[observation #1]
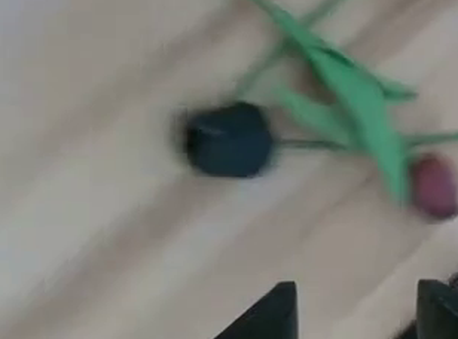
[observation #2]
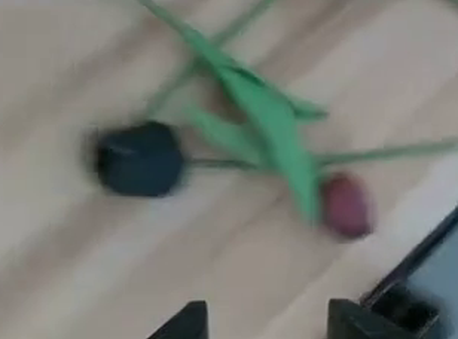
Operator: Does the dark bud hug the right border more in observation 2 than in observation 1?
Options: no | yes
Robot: no
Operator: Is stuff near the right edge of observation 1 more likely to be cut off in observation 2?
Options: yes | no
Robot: no
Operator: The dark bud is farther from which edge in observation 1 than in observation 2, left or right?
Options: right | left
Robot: left
